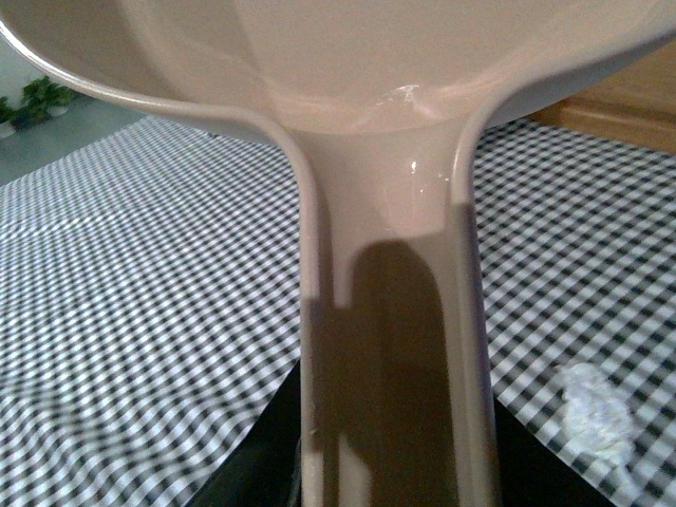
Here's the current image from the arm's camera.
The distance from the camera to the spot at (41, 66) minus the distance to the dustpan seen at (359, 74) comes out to -47 mm.
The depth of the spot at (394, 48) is 149 mm.
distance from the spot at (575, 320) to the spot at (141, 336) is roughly 495 mm
